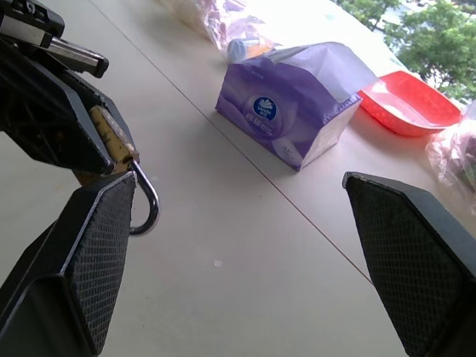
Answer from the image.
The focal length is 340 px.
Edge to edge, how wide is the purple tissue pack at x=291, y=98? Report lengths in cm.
Approximately 11.8 cm.
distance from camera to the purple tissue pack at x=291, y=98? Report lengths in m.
Approximately 0.308 m.
